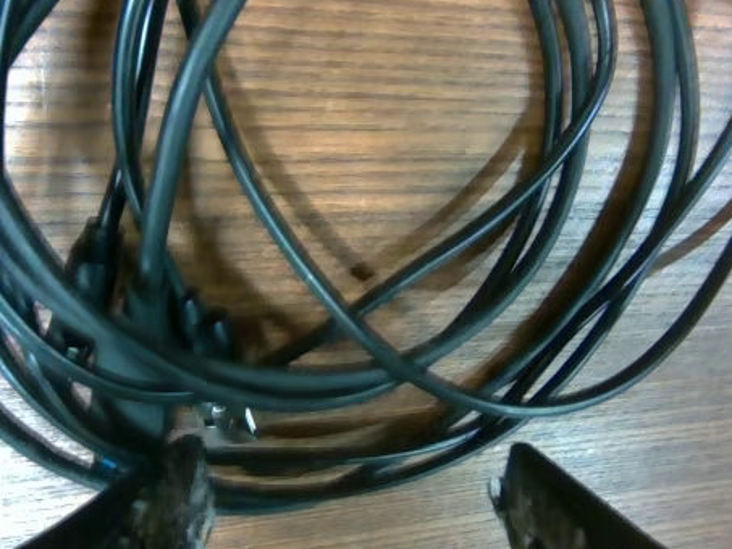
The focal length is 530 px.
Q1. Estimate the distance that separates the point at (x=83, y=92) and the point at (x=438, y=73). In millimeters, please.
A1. ~64 mm.

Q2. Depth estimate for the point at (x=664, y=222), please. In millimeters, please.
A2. ~119 mm.

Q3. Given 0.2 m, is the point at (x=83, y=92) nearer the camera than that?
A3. Yes.

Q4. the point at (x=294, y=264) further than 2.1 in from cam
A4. Yes.

